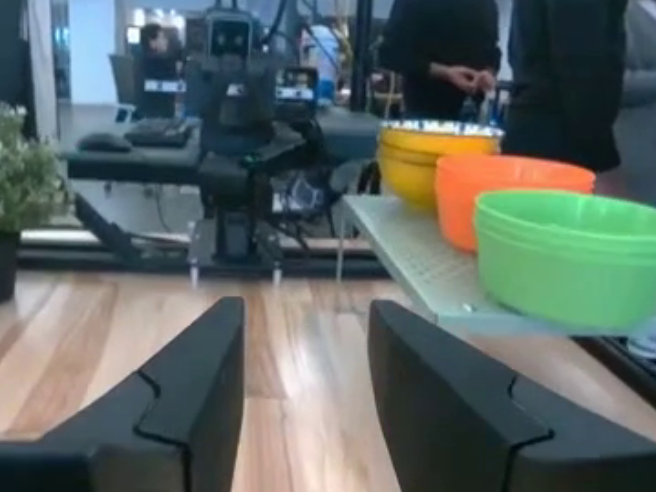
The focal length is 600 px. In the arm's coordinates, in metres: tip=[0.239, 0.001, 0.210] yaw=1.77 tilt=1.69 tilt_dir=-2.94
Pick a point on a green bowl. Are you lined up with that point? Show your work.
Green bowl: at (596, 295)
Spot straight below the gripper: below the image
Error right in the image ~ 0.190 m
Error up in the image ~ 0.215 m
Image right, in the arm's axes = (cos(yaw), sin(yaw)) = (cos(1.77), sin(1.77)) = (-0.198, 0.980)
Image up, in the arm's axes = (-sin(yaw), cos(yaw)) = (-0.980, -0.198)
Move = error right * image right + error up * image up = 0.190 * (-0.198, 0.980) + 0.215 * (-0.980, -0.198) = (-0.248, 0.144) m
Goal = tip + move = (0.239, 0.001) + (-0.248, 0.144) = (-0.009, 0.145) m
Length of the move = sqrt((-0.248)**2 + 0.144**2) = 0.287 m
Lined up (within 0.02 m)? 0.287 >= 0.02, so no
